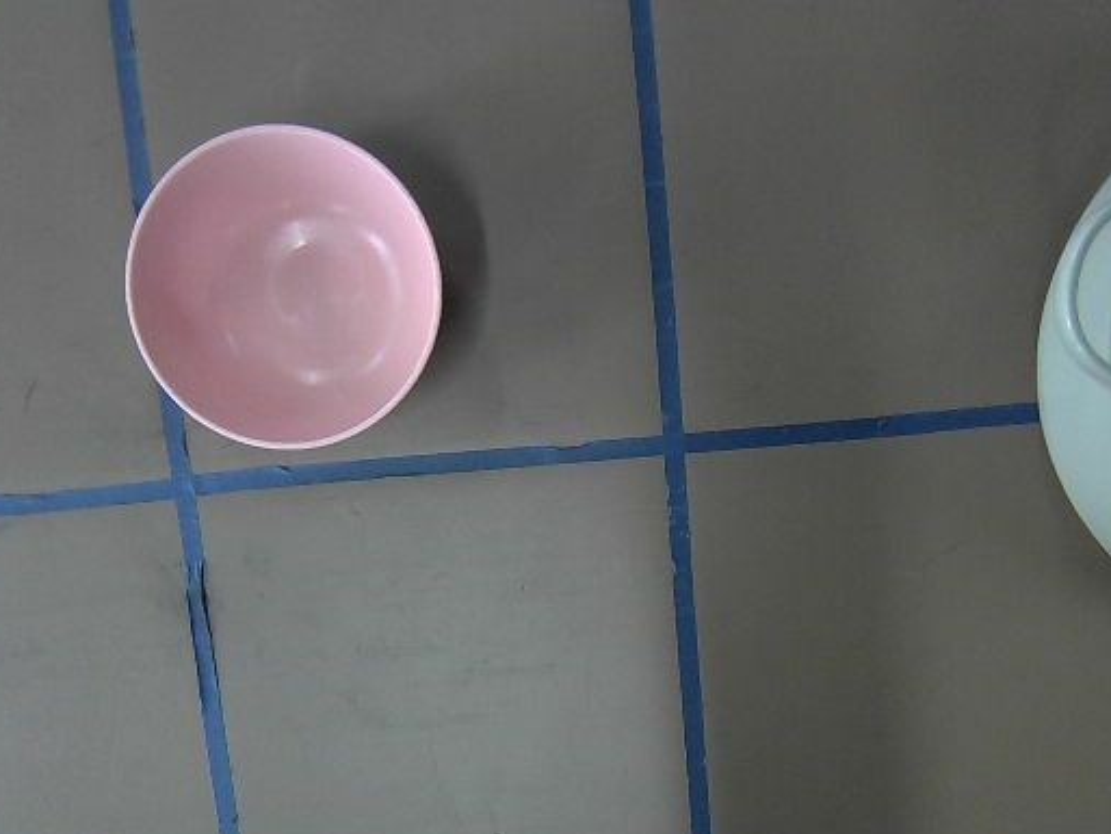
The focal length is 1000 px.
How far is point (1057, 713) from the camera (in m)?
0.493
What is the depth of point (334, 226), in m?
0.464
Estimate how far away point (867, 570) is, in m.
0.488
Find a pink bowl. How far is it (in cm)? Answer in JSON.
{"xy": [282, 265], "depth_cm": 47.0}
